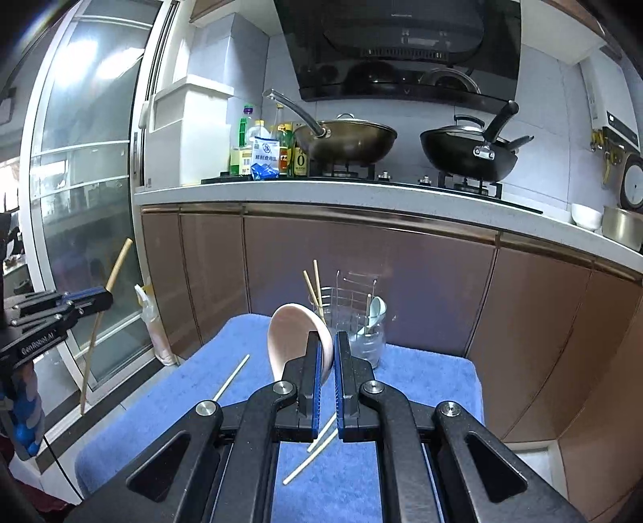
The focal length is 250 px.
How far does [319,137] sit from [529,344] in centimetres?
75.3

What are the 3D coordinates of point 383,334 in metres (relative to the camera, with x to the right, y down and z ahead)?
(0.105, 0.111, 0.441)

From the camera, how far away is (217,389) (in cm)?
38.8

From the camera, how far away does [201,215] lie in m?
0.607

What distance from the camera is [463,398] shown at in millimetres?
371

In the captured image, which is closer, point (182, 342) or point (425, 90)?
point (425, 90)

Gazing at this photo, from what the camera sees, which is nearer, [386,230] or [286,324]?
[286,324]

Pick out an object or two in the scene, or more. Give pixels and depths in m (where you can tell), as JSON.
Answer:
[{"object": "chopstick", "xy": [117, 269]}, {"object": "pink spoon", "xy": [293, 338], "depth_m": 0.123}, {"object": "glass door", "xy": [80, 200]}]

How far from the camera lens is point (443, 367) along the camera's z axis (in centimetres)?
45.3

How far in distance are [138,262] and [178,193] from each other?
57.4 centimetres

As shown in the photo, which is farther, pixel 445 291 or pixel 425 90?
pixel 425 90

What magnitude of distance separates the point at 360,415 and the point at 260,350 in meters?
0.482

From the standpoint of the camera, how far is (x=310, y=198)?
1.585 ft

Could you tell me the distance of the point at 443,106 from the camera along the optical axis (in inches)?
29.50

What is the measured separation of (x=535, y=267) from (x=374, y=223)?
0.359m

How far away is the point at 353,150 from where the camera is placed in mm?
640

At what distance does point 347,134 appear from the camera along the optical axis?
1.935 ft

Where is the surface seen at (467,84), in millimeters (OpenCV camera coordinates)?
(518, -702, 602)
